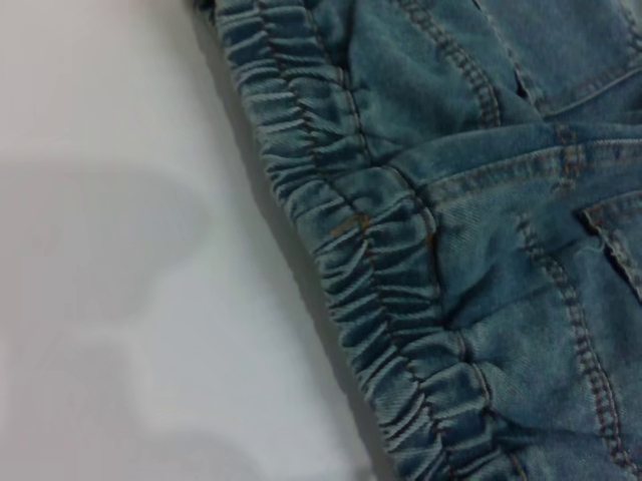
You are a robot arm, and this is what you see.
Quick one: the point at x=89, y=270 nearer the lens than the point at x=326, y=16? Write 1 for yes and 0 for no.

1

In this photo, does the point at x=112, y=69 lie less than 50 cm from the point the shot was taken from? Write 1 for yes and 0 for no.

1

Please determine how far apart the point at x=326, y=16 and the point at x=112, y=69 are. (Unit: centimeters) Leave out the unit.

10.1

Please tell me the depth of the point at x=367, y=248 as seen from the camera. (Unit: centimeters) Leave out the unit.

25.6

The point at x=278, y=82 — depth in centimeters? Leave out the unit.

27.1

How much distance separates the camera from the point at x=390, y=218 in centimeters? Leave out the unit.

25.9

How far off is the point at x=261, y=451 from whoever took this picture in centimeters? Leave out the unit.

23.9

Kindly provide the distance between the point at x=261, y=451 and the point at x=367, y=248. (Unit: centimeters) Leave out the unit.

9.2

